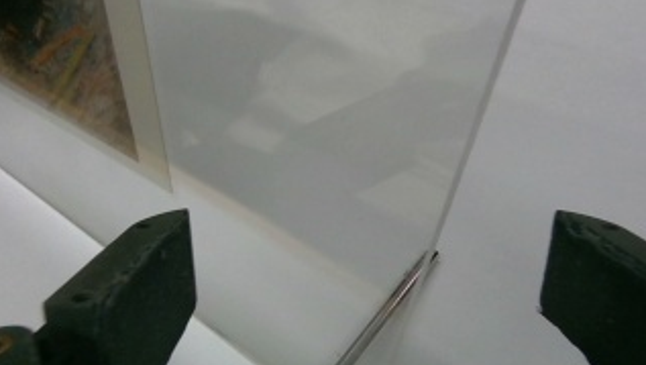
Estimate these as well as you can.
the spot at (541,162) depth from viewpoint: 19.5 cm
Euclidean the spot at (431,298)–the spot at (541,162): 8.7 cm
depth at the spot at (620,86): 22.8 cm
depth reading for the spot at (612,363): 7.7 cm
range to the spot at (634,347): 7.1 cm
measured depth of the spot at (589,1): 28.6 cm
true distance the spot at (589,1) to the spot at (612,363): 28.4 cm
